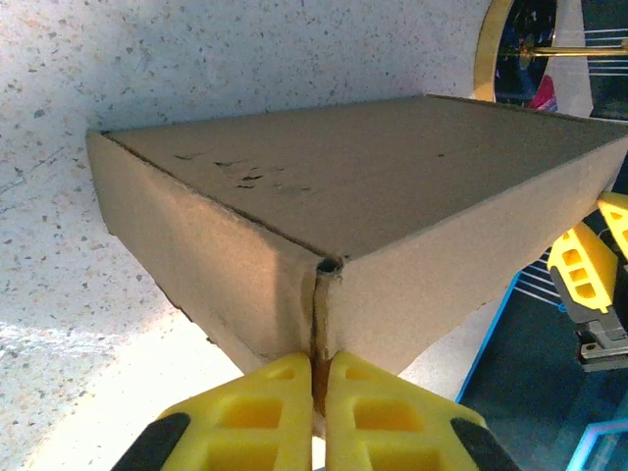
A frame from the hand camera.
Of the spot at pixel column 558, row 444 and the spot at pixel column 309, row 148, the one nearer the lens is the spot at pixel column 309, row 148.
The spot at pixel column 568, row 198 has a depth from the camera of 7.4 inches.
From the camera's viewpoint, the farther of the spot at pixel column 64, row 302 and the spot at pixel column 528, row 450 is the spot at pixel column 528, row 450.
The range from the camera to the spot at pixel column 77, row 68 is 6.6 inches.
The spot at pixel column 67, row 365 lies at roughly 8.2 inches from the camera.
